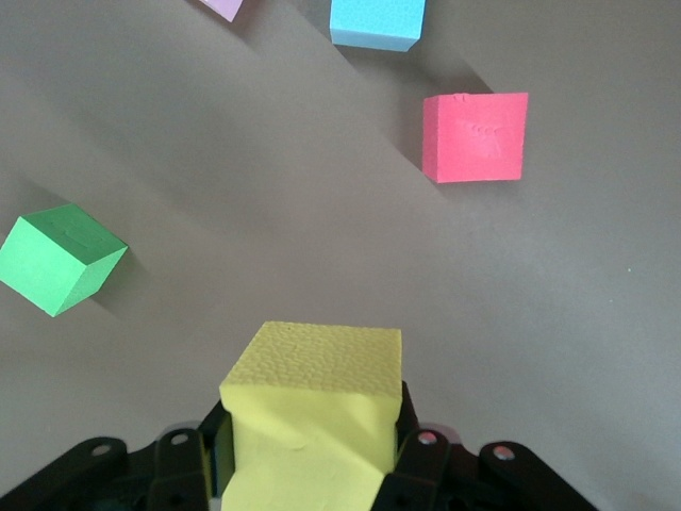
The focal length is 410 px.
**Question:** i need the depth for point (511,184)
**Answer:** The depth of point (511,184) is 358 millimeters.

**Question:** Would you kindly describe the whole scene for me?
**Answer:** Several colourful blocks are spread over a plain grey surface, seen from above. A black gripper at the bottom edge holds a yellow block, while green, pink, blue and purple pieces lie further away, with the blue and purple ones cut off by the top edge.

**Question:** What's the camera depth reading for point (135,216)?
**Answer:** Point (135,216) lies at roughly 372 millimeters from the camera.

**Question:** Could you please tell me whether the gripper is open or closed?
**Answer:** The gripper is closed around an object, holding it between its fingers.

**Question:** Please report how much more distance separates the camera from point (396,161) than from the yellow block at (314,409).
**Answer:** Relative to the yellow block at (314,409), point (396,161) is further back by 227 millimeters.

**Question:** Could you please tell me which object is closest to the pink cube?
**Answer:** The blue block is next to the pink cube, just above and to the left of it in the photo.

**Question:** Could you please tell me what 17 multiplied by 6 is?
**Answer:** It is 102.

